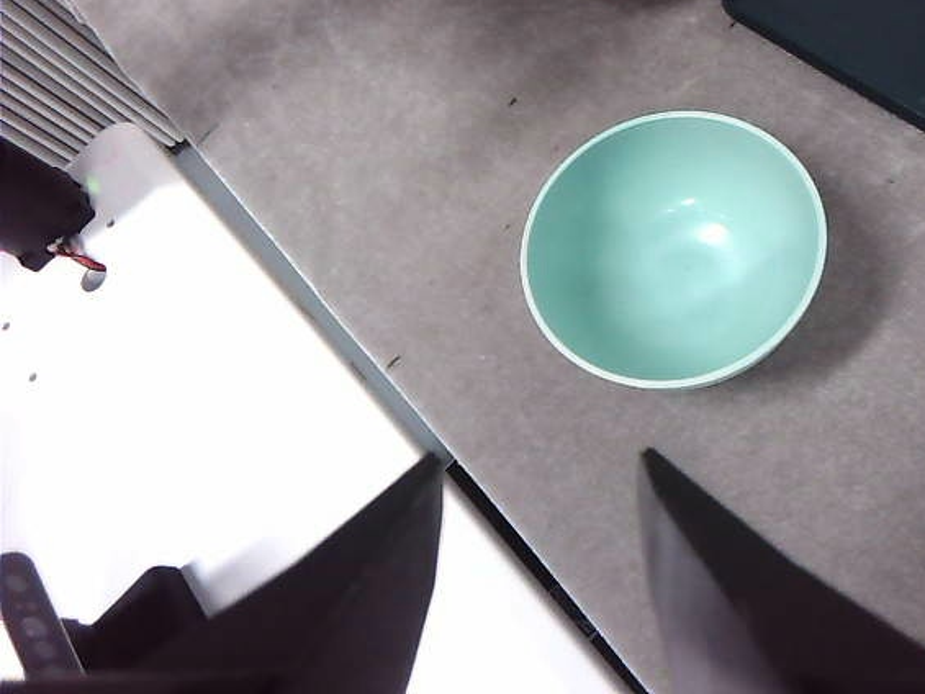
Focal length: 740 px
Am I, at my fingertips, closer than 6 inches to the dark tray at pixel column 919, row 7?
No.

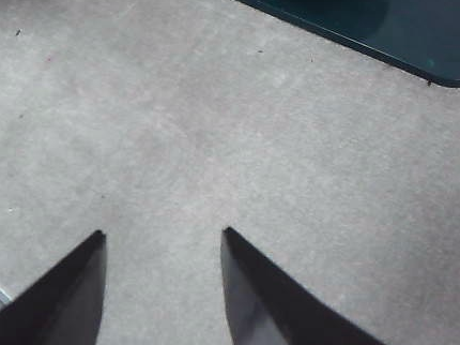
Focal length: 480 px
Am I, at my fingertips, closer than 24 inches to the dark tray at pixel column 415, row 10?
Yes.

